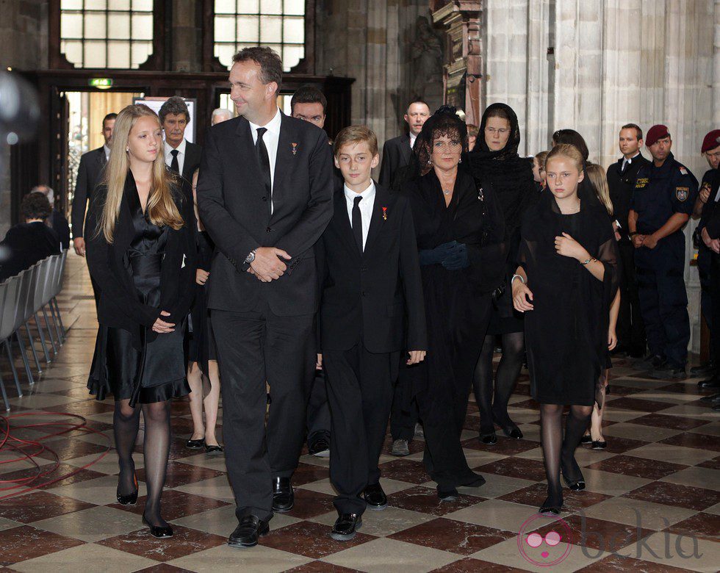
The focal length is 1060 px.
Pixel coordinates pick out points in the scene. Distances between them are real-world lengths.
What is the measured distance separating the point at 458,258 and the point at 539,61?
6116mm

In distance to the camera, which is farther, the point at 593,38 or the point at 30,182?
the point at 30,182

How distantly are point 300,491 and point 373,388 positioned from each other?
80cm

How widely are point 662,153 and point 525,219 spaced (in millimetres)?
4476

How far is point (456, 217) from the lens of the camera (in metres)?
5.29

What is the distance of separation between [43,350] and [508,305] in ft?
16.6

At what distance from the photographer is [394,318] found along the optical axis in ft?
15.6

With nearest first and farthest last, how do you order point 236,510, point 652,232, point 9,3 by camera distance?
1. point 236,510
2. point 652,232
3. point 9,3

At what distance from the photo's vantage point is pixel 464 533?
4.54 metres

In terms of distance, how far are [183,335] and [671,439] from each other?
3254mm

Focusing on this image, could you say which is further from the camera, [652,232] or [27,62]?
[27,62]

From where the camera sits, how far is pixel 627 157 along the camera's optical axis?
31.1ft

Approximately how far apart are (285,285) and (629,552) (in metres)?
1.78

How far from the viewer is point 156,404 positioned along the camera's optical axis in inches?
181

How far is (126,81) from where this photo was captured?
19.8 m

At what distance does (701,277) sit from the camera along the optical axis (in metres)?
8.62

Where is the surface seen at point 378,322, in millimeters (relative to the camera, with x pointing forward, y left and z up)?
(4699, -80, -158)

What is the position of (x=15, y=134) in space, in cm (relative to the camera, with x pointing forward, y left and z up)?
(1922, 624, 275)

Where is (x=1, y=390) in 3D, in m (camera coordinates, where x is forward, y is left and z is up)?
(7.31, 2.47, -0.72)

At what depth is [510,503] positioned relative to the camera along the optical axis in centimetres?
500

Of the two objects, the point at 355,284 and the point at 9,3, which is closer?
the point at 355,284

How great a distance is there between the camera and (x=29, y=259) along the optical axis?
10125 mm

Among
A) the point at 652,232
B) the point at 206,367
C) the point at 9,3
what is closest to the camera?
the point at 206,367
